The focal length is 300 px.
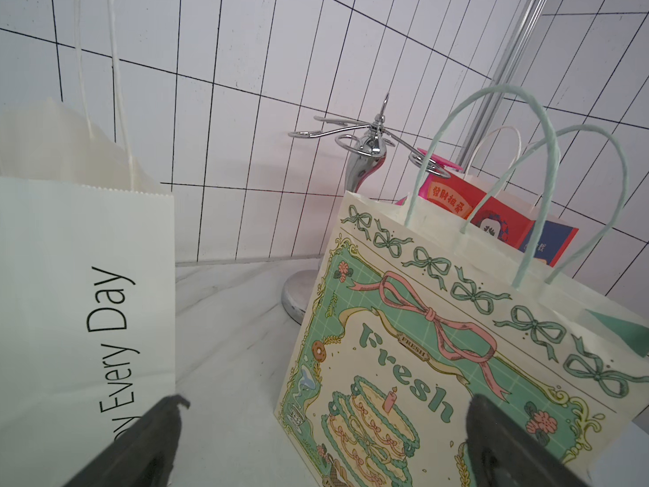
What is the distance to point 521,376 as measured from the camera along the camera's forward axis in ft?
0.588

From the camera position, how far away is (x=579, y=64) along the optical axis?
2.035 ft

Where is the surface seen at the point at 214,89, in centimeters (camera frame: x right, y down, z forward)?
(-17.0, -22.2, 44.6)

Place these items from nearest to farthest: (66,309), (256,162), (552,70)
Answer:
(66,309), (256,162), (552,70)

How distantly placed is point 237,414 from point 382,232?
0.261 m

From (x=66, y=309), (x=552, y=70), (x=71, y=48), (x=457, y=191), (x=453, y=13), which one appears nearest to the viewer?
(x=66, y=309)

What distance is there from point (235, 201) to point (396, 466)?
453mm

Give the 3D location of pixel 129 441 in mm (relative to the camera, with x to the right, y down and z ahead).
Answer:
(-48, 45, 71)

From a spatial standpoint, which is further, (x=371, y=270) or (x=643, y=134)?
(x=643, y=134)

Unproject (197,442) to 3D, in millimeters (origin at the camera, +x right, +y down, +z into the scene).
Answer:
(-130, 190, 301)

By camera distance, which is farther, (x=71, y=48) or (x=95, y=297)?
(x=71, y=48)

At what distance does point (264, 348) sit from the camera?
426mm

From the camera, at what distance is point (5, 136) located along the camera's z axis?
200mm

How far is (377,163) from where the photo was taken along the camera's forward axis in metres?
0.425

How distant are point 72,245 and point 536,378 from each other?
0.250 m

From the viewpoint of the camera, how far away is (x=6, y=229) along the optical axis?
114mm

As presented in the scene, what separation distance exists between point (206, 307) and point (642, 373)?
0.454 meters

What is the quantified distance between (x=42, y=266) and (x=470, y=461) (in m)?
0.176

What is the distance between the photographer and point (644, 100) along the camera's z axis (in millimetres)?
548

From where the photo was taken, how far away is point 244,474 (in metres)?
0.291

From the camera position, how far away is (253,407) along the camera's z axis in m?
0.349

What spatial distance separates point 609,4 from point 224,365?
0.905 metres

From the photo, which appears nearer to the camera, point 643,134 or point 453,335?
point 453,335
